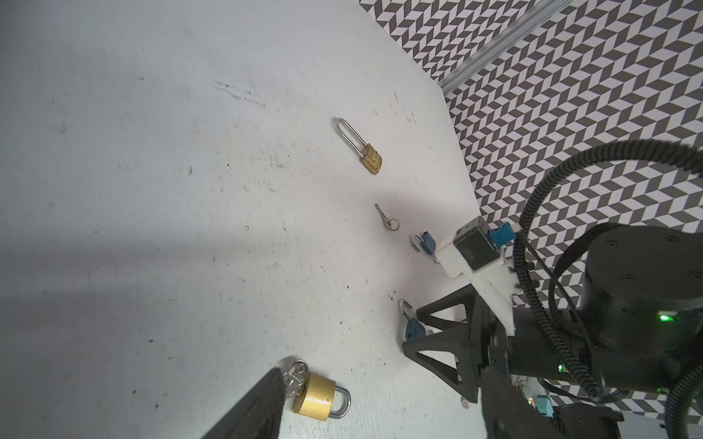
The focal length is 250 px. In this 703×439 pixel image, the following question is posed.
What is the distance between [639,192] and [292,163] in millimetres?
696

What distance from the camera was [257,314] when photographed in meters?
0.163

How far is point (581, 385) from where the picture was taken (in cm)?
18.1

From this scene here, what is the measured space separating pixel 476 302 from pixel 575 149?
56.2 cm

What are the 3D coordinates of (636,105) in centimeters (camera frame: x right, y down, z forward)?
(53.5, -27.1, 51.4)

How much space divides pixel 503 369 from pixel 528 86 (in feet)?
2.274

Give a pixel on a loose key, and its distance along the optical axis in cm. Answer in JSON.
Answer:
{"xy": [385, 220], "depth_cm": 30.6}

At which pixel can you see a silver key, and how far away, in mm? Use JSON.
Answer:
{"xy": [295, 376], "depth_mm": 165}

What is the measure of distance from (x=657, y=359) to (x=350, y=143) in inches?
12.15

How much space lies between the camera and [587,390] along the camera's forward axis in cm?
17.8

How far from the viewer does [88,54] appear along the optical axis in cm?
13.6

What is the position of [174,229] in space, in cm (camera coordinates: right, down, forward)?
(-11.9, -0.6, 14.2)

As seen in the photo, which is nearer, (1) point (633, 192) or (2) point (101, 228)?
(2) point (101, 228)

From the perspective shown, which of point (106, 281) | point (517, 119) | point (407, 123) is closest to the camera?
point (106, 281)

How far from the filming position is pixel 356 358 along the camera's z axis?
0.707 ft

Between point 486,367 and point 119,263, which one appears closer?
point 119,263

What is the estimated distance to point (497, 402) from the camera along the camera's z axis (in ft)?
0.256

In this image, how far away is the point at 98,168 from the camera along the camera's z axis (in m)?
0.126

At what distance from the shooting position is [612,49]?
529mm
